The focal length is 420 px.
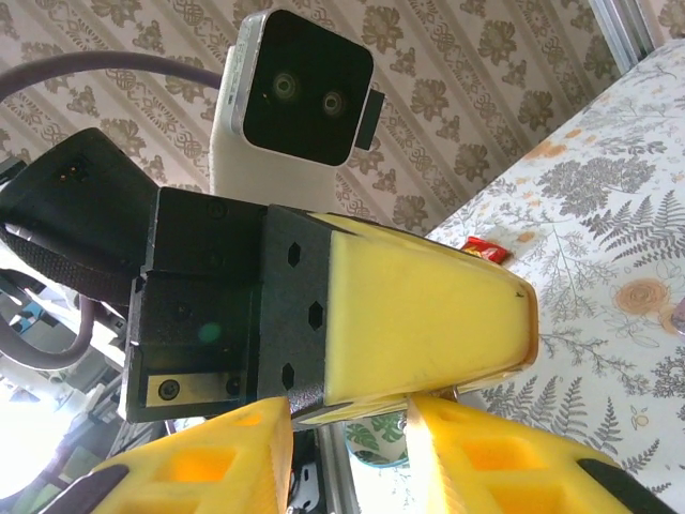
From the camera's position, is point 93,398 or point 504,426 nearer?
point 504,426

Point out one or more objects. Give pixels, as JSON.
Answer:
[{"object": "purple cable", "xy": [107, 62]}]

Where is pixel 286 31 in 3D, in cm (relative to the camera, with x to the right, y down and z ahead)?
(-1.9, -7.1, 13.1)

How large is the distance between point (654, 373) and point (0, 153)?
86.5cm

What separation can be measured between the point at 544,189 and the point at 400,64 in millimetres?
303

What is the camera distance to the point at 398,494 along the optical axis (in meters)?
0.38

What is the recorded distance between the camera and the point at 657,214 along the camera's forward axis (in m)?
0.41

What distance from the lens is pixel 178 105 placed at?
0.65 m

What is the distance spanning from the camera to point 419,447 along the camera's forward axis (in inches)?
3.02

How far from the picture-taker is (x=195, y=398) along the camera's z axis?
0.415ft

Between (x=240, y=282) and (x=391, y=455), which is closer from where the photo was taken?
(x=240, y=282)

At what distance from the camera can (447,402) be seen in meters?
0.08

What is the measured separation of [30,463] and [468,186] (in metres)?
0.83

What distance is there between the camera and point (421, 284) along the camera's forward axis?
7.9 cm

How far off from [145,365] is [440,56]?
0.70 metres

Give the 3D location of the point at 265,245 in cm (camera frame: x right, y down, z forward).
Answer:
(-2.3, -0.3, 12.3)

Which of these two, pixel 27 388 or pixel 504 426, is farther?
pixel 27 388

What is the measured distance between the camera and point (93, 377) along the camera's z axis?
123.0 centimetres
